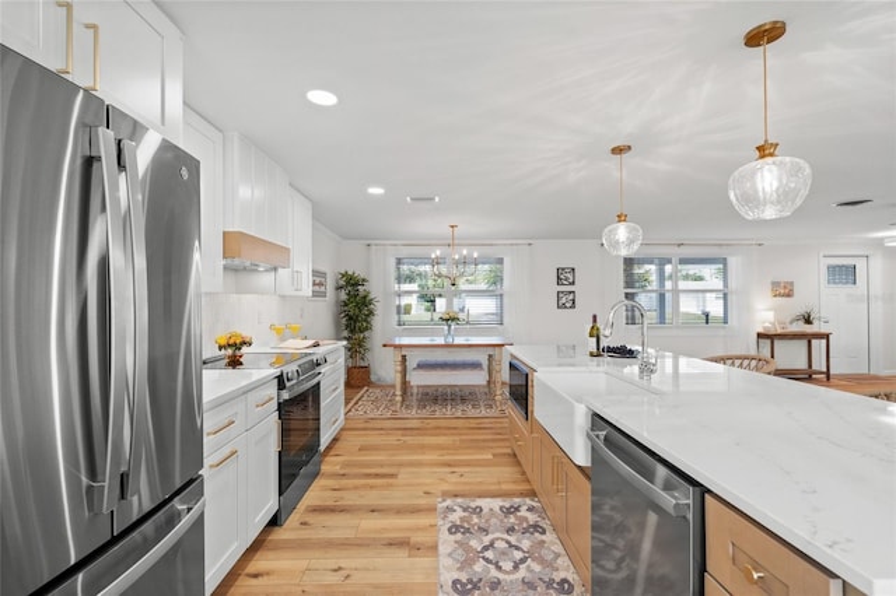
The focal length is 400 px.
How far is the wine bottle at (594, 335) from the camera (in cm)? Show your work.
Edge pixels: (594, 313), (594, 356)
True size ≈ 31.5 cm
Apparent size = 356 − 313 = 43 px
Distance from the camera = focal length × true size ÷ apparent size = 400 × 31.5 ÷ 43 = 293.0 cm
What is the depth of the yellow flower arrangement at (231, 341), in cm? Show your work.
Edge pixels: (214, 341), (252, 341)
True size ≈ 22.6 cm
Apparent size = 252 − 214 = 38 px
Distance from the camera = focal length × true size ÷ apparent size = 400 × 22.6 ÷ 38 = 237.9 cm
